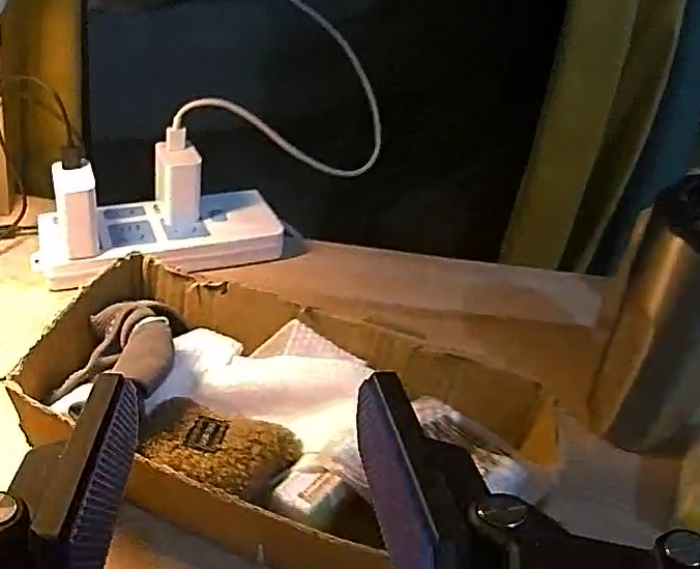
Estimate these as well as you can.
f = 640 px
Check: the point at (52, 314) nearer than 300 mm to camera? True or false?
false

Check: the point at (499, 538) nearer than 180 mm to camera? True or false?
true

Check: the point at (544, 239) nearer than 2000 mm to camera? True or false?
true

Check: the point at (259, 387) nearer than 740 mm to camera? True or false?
true

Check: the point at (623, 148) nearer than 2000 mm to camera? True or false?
true

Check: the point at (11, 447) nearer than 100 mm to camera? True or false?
false

